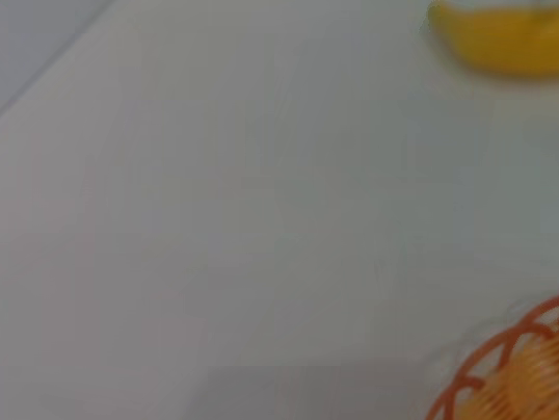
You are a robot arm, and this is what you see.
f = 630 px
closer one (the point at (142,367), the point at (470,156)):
the point at (142,367)
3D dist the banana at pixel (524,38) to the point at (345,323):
20.6 cm
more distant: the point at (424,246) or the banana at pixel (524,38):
the banana at pixel (524,38)
